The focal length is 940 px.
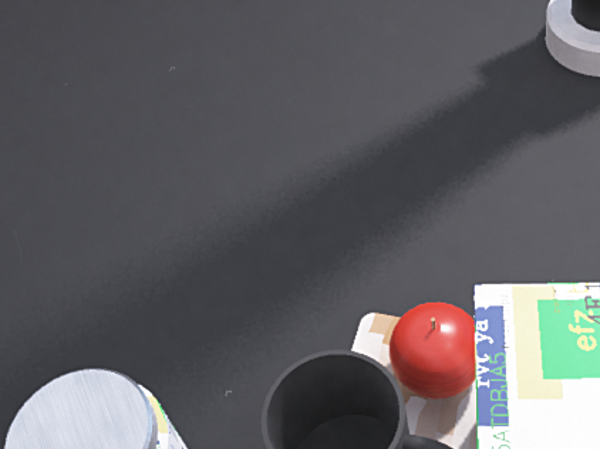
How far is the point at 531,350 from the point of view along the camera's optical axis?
456 millimetres

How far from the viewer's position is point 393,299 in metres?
0.673

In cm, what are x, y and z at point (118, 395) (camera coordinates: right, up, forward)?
(-10.0, -9.4, 53.3)

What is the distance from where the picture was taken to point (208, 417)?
2.109 feet

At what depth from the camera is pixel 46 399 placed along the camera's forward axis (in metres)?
0.540

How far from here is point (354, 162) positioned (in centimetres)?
75.5

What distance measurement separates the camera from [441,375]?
0.580 meters

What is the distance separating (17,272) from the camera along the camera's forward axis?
0.745 metres

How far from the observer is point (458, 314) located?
59.4 cm

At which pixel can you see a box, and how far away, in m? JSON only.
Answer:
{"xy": [543, 422], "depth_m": 0.433}
